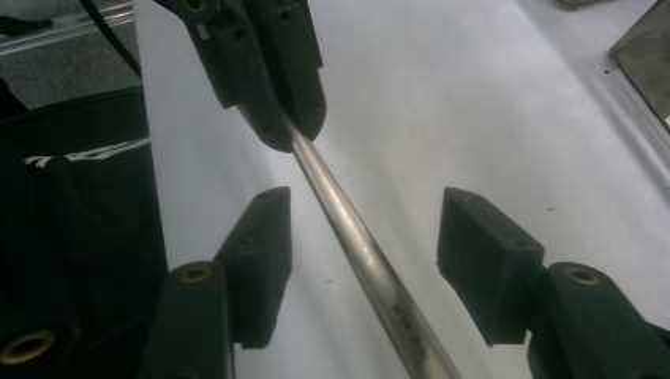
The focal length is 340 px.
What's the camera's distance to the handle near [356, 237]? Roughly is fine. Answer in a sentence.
It's about 0.10 meters away.

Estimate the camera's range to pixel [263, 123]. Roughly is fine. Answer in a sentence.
Its depth is about 0.10 meters.

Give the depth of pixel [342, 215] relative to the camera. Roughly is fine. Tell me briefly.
Depth: 0.11 meters.

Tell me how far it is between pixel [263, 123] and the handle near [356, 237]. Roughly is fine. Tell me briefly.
0.04 meters or so.

